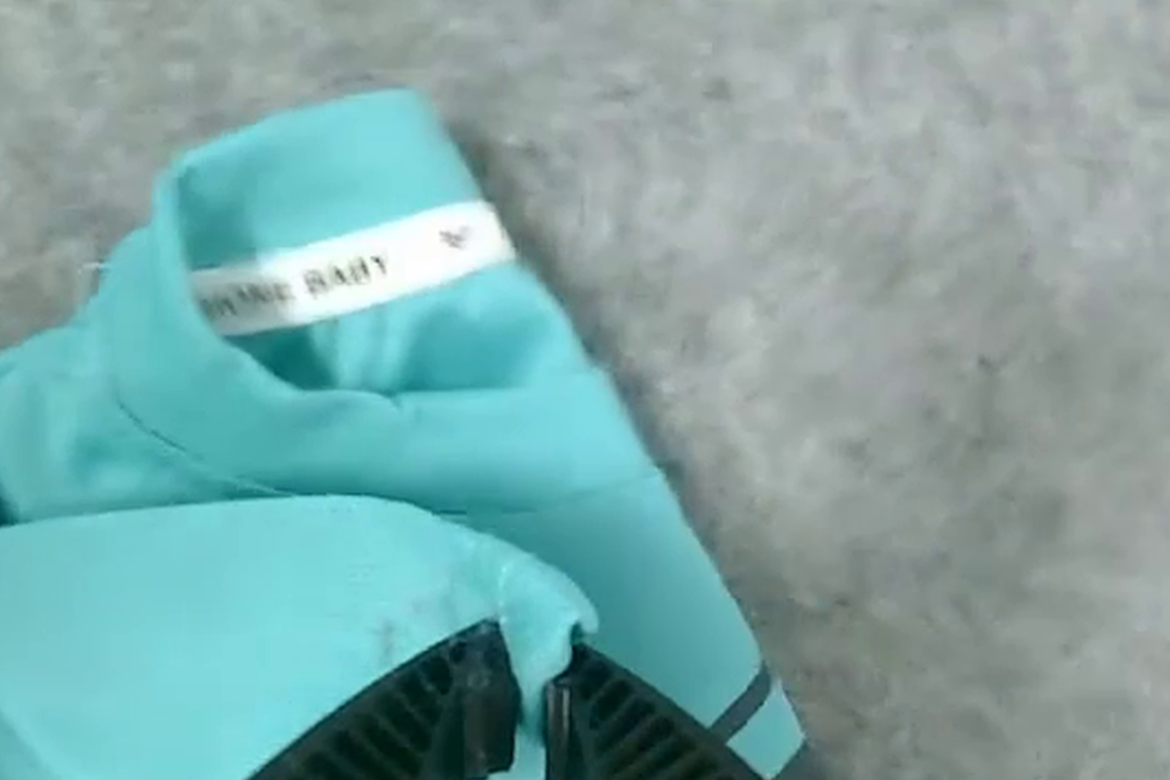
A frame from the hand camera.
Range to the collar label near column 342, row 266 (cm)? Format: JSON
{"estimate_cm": 15.6}
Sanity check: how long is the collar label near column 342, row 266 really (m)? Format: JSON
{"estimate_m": 0.052}
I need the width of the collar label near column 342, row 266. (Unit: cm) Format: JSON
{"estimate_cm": 1.2}
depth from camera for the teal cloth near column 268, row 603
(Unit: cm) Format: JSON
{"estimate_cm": 15.4}
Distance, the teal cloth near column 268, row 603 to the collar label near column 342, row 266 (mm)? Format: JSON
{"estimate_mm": 54}
